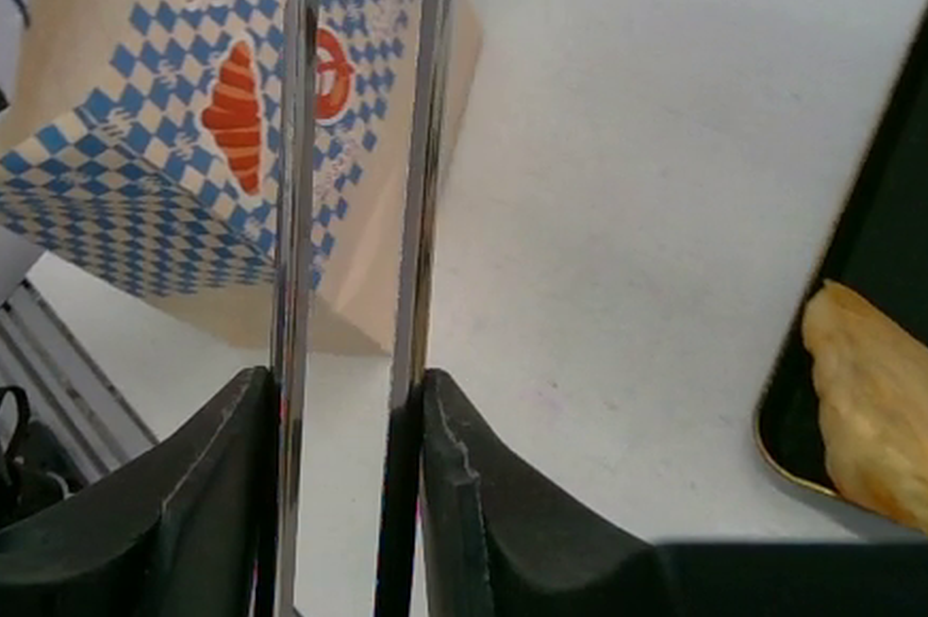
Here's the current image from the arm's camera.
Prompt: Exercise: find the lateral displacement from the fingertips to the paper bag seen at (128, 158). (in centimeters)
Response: About 10.7 cm left, I think.

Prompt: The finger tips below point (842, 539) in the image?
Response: No.

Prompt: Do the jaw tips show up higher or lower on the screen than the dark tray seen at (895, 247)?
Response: The jaw tips are lower in the picture.

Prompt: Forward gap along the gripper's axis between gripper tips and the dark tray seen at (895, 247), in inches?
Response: 8.2 in or so.

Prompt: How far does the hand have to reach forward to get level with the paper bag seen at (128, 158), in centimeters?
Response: It's 19.7 cm.

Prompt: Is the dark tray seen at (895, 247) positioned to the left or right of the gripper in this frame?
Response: Easy: right.

